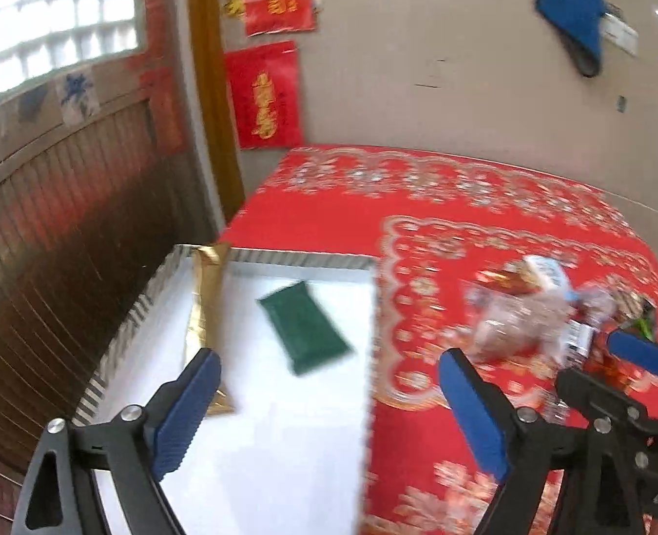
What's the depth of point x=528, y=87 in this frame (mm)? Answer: 474 millimetres
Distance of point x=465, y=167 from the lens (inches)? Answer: 22.3 inches
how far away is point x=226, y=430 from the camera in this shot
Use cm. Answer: 19.6 centimetres
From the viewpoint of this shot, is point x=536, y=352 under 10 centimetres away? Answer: no
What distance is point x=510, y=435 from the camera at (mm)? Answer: 60 millimetres
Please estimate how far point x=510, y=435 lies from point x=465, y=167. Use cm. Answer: 61.7 centimetres
